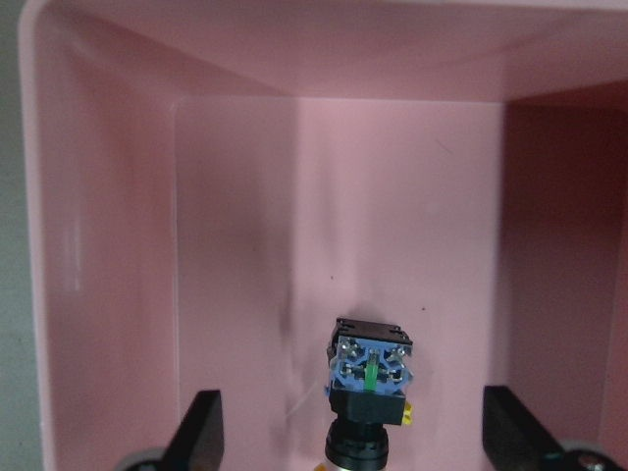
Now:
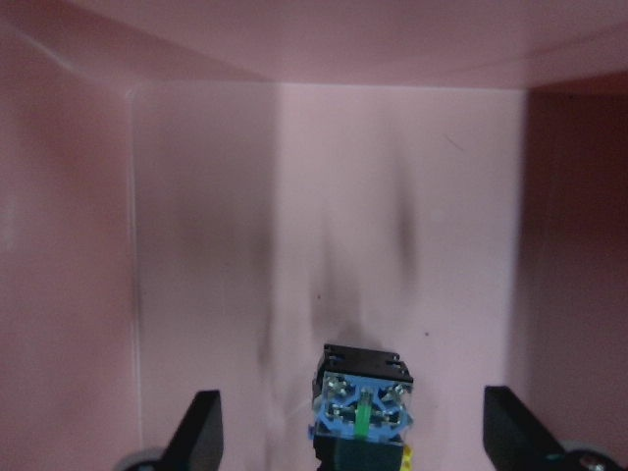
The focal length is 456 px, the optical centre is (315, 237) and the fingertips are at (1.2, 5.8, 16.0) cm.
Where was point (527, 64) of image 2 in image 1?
[504, 81]
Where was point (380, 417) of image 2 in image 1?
[385, 374]
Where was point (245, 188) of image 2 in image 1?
[269, 187]
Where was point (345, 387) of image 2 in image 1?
[356, 349]
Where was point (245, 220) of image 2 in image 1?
[269, 214]
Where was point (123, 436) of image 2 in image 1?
[163, 400]
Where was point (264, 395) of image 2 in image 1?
[285, 362]
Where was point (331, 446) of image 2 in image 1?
[344, 399]
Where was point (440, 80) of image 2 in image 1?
[432, 95]
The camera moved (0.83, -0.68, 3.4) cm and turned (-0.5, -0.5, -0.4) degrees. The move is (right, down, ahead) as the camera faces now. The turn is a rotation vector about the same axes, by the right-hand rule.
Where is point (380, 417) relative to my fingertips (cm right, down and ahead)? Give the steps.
Match in image 1: (385, 374)
Lens distortion: small
Corrected for the turn = (385, 374) rotated by (0.5, 0.5, 0.4) degrees = (388, 370)
Parallax in y = 370 − 417 = -47 px
Pixels from centre = 370 − 237 = 133 px
Depth = (focal length × move down − pixels from centre × move ahead) / parallax = (456 × (-0.68) − 133 × 3.4) / (-47) = (-310.08 − 452.2) / (-47) = -762.28 / (-47) = 16.2 cm
Right of the camera = (x − centre x) × depth / focal length = (380 − 315) × 16.2 / 456 = 2.3 cm
Down from the camera = (y − centre y) × depth / focal length = (417 − 237) × 16.2 / 456 = 6.4 cm
From the fingertips = (right, down, depth) − fingertips = (2.3, 6.4, 16.2) − (1.2, 5.8, 16.0) = (1.1, 0.6, 0.2) cm
If I closed now, would that point be between the fingertips? yes
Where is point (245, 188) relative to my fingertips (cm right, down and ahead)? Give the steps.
Match in image 1: (269, 187)
Lens distortion: small
Corrected for the turn = (269, 187) rotated by (0.5, 0.5, 0.4) degrees = (273, 183)
Parallax in x = 273 − 245 = 28 px
Pixels from centre = 273 − 315 = -42 px
Depth = (focal length × move right − pixels from centre × move ahead) / parallax = (456 × 0.83 − (-42) × 3.4) / 28 = (378.48 − (-142.8)) / 28 = 521.28 / 28 = 18.6 cm
Right of the camera = (x − centre x) × depth / focal length = (245 − 315) × 18.6 / 456 = -2.9 cm
Down from the camera = (y − centre y) × depth / focal length = (188 − 237) × 18.6 / 456 = -2.0 cm
From the fingertips = (right, down, depth) − fingertips = (-2.9, -2.0, 18.6) − (1.2, 5.8, 16.0) = (-4.1, -7.8, 2.6) cm
If I closed now, would that point be between the fingertips? no
